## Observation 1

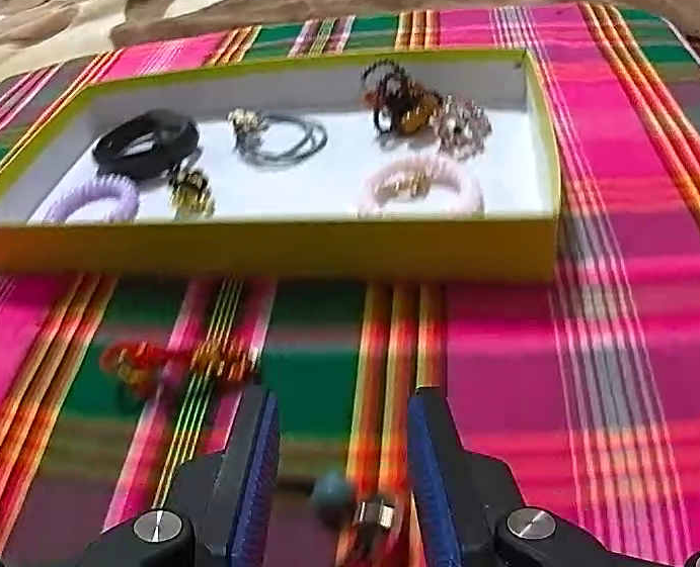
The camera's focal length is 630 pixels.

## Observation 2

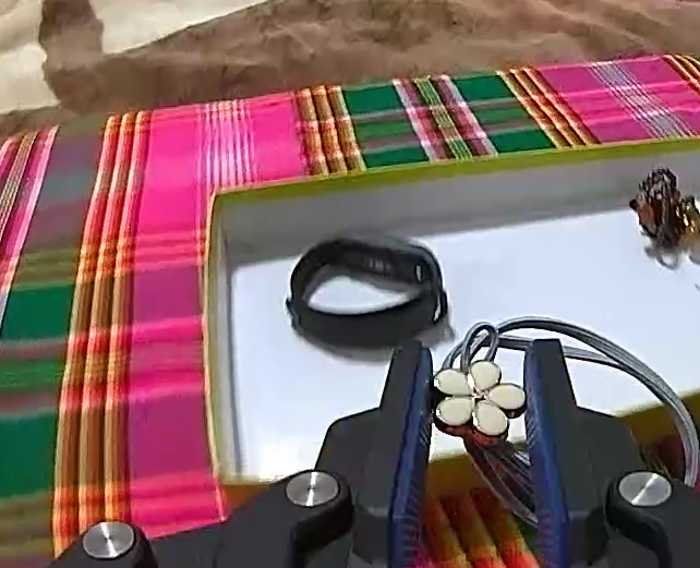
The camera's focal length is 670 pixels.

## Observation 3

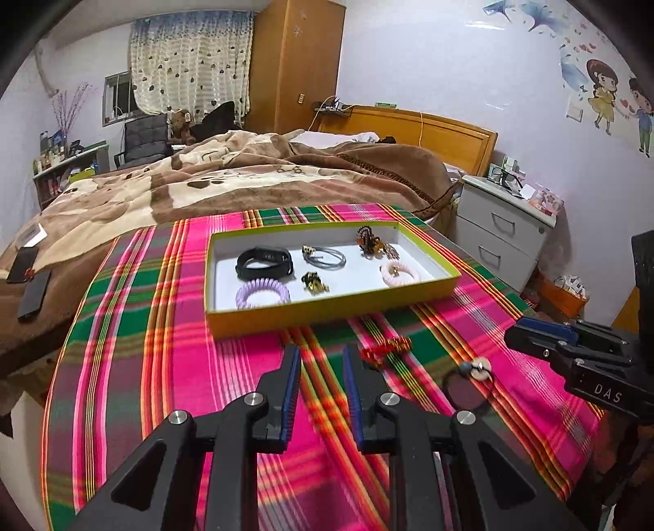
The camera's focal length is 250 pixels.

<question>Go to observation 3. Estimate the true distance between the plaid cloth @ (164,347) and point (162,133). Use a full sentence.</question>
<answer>The straight-line distance between the plaid cloth @ (164,347) and point (162,133) is 2487 mm.</answer>
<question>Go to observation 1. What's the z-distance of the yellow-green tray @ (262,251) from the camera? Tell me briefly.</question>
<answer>The yellow-green tray @ (262,251) sits 246 mm from the camera.</answer>
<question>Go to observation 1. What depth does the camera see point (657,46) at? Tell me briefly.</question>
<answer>The distance from the camera to point (657,46) is 374 mm.</answer>
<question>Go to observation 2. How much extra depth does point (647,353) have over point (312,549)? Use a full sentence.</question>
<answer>Behind point (312,549), at a greater camera distance, sits point (647,353), by 182 mm.</answer>
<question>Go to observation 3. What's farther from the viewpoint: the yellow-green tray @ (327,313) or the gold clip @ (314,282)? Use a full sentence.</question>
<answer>Of the yellow-green tray @ (327,313) and the gold clip @ (314,282), the one sitting further away is the gold clip.</answer>
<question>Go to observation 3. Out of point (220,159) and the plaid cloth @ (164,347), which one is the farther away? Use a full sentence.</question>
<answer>Of the two, point (220,159) and the plaid cloth @ (164,347), the farther is point (220,159).</answer>
